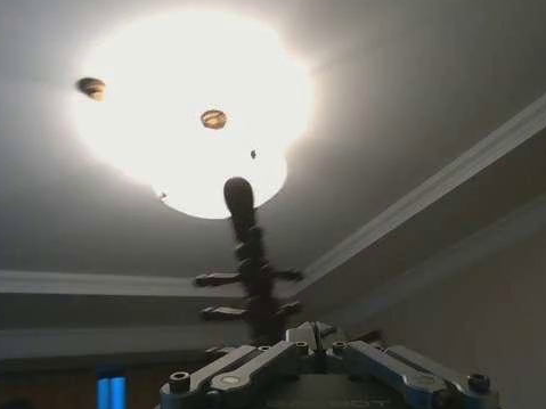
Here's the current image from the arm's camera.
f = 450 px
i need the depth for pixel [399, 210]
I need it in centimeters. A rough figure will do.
331 cm.
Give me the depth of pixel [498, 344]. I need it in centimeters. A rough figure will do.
355 cm.
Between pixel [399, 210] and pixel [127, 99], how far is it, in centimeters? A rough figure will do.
216 cm.
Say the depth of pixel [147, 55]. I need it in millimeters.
1752 mm.
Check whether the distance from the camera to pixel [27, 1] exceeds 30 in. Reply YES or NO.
YES.
